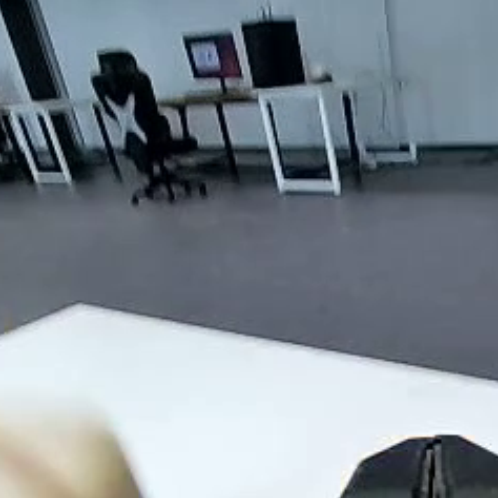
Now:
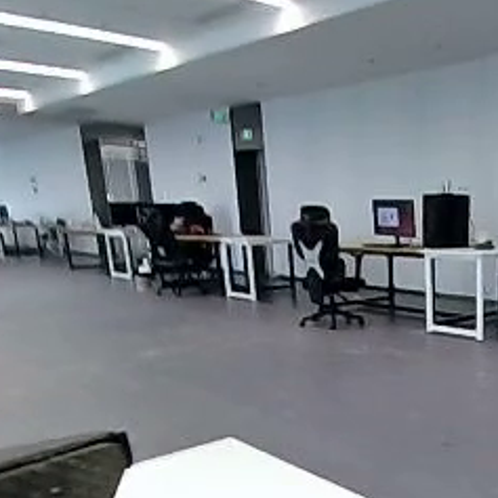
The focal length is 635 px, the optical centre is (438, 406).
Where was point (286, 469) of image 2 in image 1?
[155, 331]
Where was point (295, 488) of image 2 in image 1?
[169, 347]
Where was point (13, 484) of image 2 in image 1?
on the gripper
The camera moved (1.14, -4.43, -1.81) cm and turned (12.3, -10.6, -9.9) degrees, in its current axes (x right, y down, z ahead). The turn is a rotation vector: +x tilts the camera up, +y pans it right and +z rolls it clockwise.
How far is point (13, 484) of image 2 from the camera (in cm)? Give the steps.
Same point in image 1: it moves with the camera, so can't triangulate
Depth: about 7.1 cm
